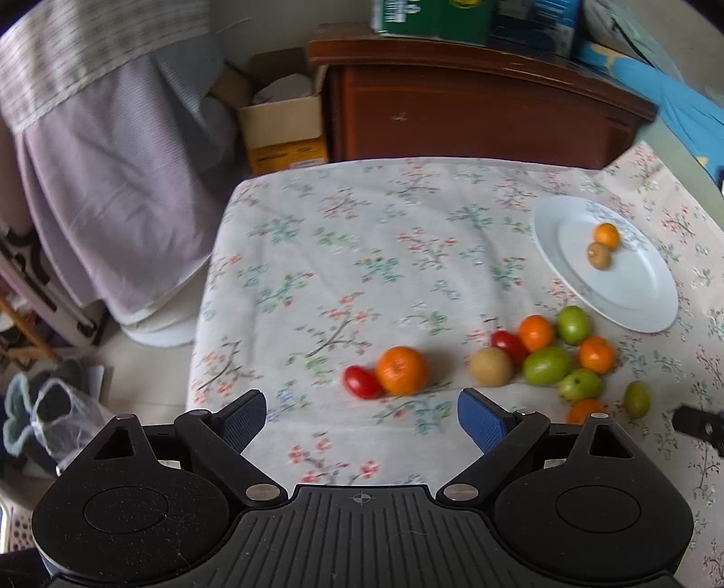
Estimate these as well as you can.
(1) When the red tomato near (358,380) is pulled away from the glossy orange fruit near (597,356), which side of the red tomato near (358,380) goes last, right or left?
Solution: Right
(2) In a swap of the glossy orange fruit near (597,356) and the red tomato near (358,380), is the glossy orange fruit near (597,356)'s trip across the image toward the right or left?
Solution: Left
